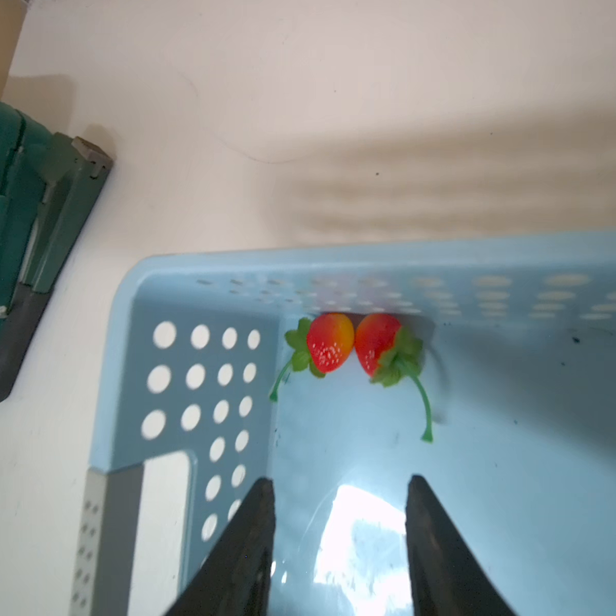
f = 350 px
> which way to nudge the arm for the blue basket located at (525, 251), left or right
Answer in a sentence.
I'd say right.
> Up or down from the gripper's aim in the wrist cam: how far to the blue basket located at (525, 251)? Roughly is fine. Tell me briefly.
Target offset 0.07 m up.
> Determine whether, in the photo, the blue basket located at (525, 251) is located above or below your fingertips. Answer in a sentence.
In the photo, the blue basket located at (525, 251) is above the fingertips.
